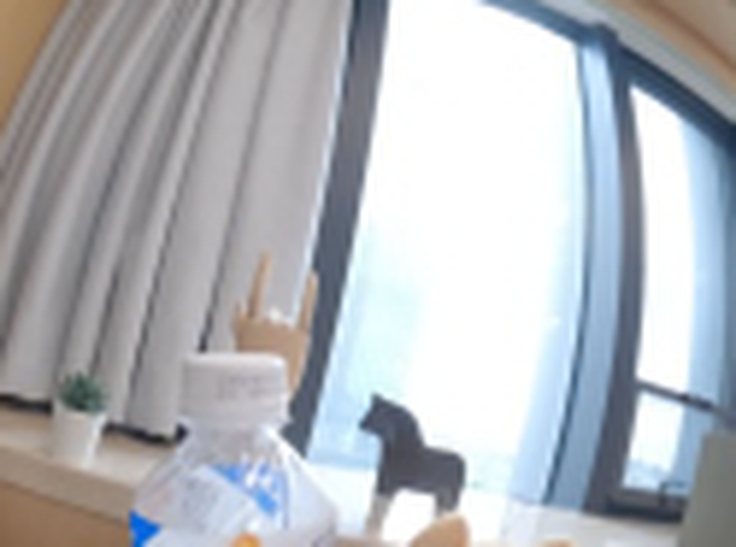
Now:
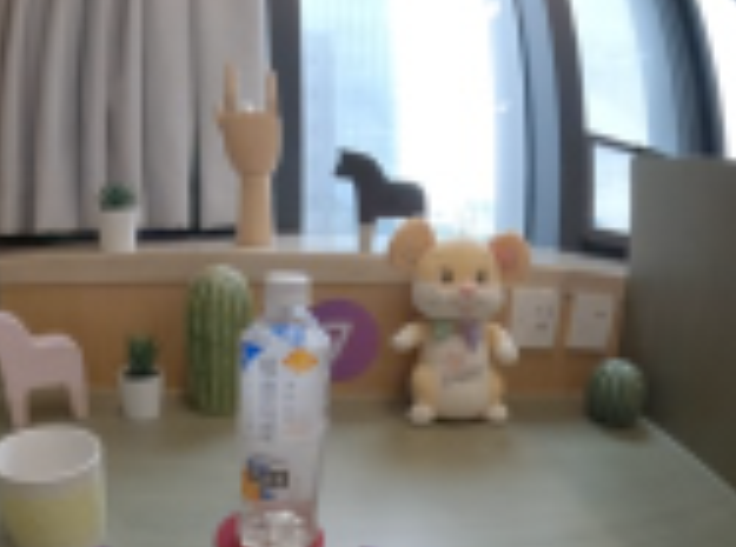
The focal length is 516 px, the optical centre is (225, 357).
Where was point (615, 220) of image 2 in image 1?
[646, 476]
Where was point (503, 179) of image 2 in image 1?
[536, 426]
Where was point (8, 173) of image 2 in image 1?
out of view
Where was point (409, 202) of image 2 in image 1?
[442, 476]
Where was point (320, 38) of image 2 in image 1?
[372, 240]
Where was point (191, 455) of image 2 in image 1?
out of view
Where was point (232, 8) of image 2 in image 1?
[286, 184]
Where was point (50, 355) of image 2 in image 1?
out of view
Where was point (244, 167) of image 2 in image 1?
hidden
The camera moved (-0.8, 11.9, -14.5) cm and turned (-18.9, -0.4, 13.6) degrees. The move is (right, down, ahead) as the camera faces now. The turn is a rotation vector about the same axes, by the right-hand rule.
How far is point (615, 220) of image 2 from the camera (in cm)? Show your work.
Match in image 1: (646, 476)
Lens distortion: too large to triangulate
Estimated depth: about 112.3 cm
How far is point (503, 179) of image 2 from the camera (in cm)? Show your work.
Match in image 1: (536, 426)
Lens distortion: too large to triangulate
Estimated depth: about 122.8 cm
